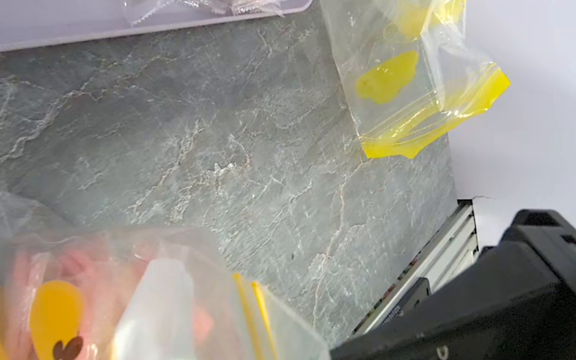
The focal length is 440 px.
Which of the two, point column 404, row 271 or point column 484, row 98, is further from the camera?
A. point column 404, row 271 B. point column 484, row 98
A
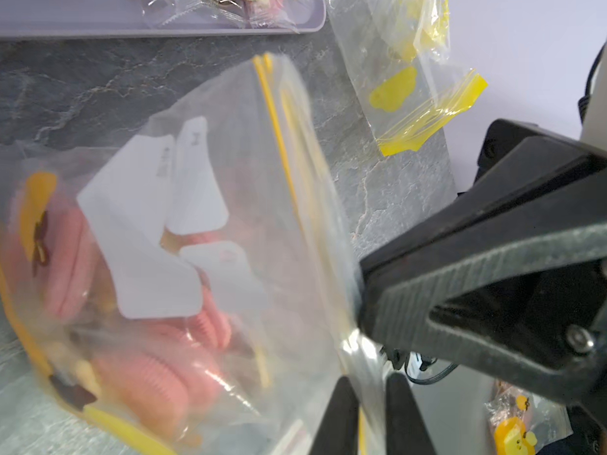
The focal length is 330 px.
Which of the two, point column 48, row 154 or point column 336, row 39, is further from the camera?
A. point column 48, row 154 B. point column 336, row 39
B
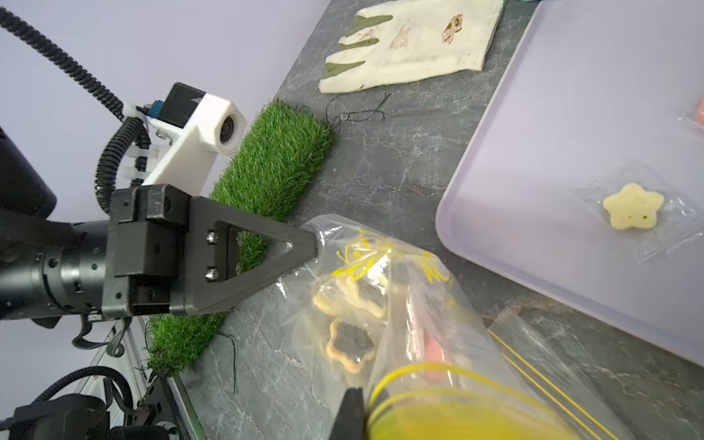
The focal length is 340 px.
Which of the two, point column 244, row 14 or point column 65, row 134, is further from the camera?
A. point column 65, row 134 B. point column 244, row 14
B
